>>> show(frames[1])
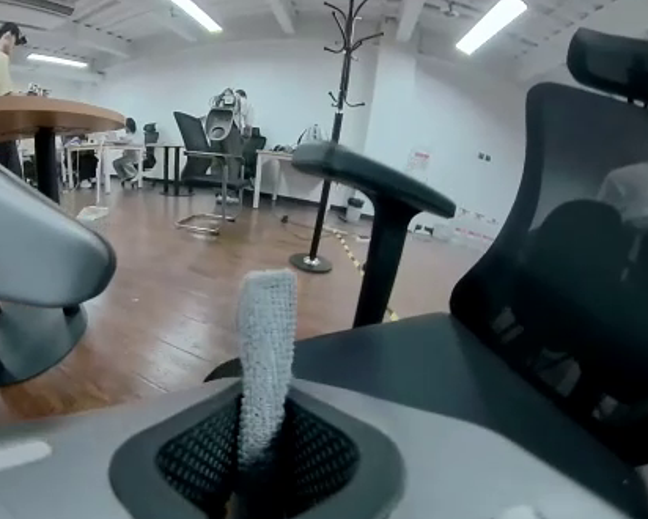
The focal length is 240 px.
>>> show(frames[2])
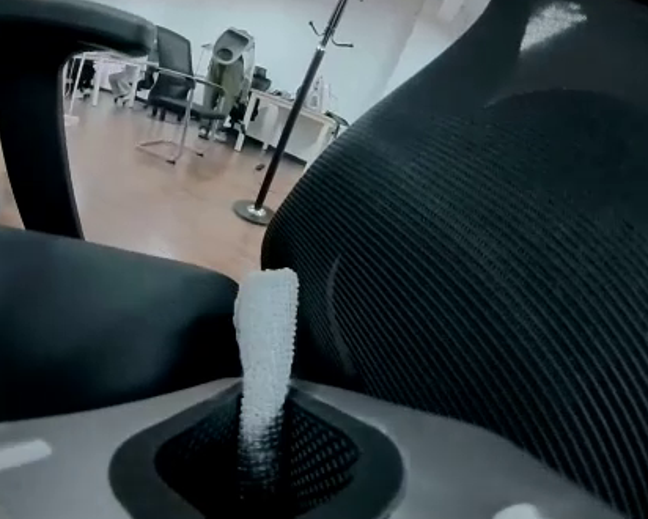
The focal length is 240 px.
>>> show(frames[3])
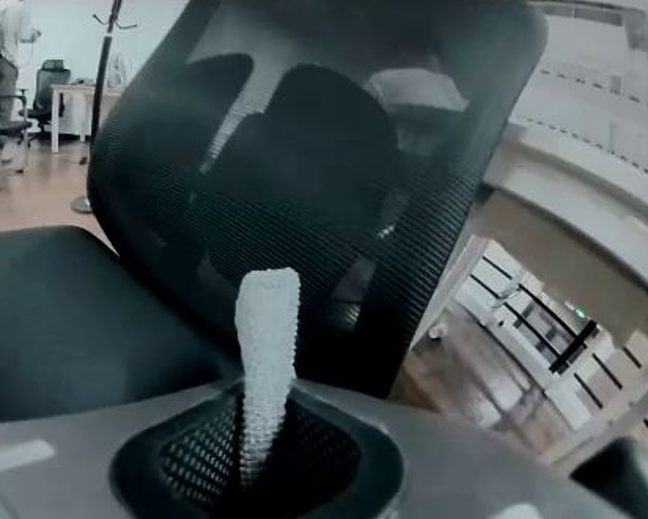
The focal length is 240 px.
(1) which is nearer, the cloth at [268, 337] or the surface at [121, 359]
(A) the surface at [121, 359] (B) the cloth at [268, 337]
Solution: (B)
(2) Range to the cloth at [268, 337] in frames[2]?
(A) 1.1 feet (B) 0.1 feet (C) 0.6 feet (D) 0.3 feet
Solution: (D)
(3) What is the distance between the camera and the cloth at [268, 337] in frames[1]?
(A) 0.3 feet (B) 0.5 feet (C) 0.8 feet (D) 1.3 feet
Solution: (A)
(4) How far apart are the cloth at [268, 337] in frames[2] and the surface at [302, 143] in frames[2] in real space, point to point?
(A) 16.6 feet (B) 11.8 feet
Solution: (B)
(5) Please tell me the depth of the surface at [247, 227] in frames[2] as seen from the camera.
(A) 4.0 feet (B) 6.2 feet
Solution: (A)
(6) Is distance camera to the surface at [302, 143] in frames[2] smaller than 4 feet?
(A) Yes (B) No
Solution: (B)
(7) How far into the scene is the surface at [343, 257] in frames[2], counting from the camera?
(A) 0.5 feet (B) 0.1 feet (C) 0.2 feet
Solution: (A)
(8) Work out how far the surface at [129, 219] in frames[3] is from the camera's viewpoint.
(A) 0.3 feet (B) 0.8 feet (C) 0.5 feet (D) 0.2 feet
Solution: (B)
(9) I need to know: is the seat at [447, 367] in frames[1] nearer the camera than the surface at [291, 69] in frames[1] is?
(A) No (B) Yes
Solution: (B)
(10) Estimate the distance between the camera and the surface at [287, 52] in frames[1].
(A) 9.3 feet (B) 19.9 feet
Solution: (A)
